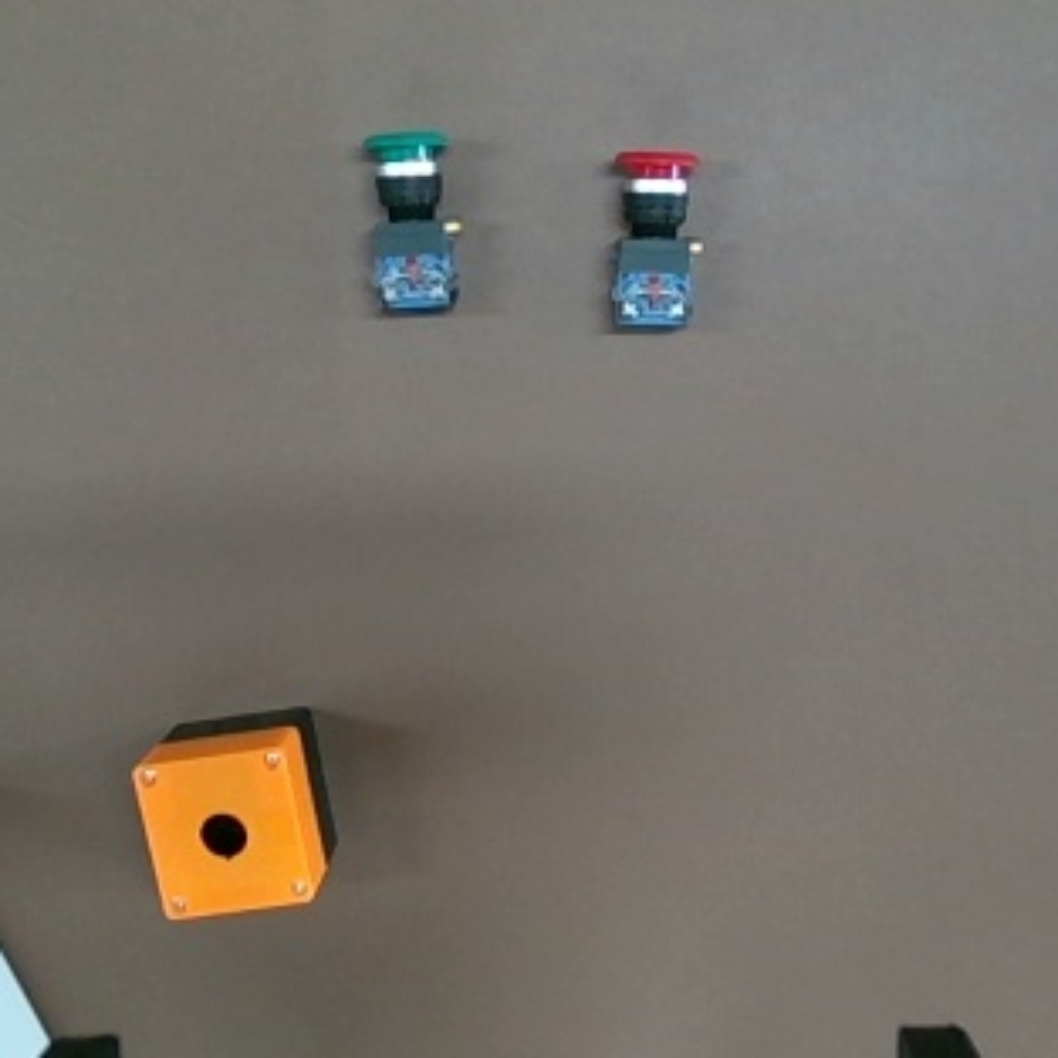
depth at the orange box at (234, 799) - 61 cm
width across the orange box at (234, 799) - 8 cm
